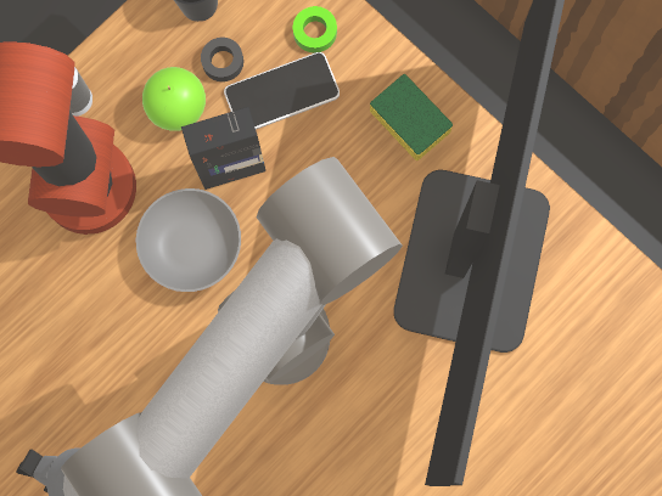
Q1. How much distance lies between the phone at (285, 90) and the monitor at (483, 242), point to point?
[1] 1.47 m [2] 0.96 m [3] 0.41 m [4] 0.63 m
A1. [3] 0.41 m

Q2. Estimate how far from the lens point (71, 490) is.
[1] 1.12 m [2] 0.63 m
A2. [1] 1.12 m

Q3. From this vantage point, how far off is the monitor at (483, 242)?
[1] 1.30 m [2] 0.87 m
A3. [1] 1.30 m

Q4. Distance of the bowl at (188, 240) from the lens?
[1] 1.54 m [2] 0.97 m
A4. [1] 1.54 m

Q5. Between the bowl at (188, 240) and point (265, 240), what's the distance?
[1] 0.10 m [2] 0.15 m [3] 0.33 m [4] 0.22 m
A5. [1] 0.10 m

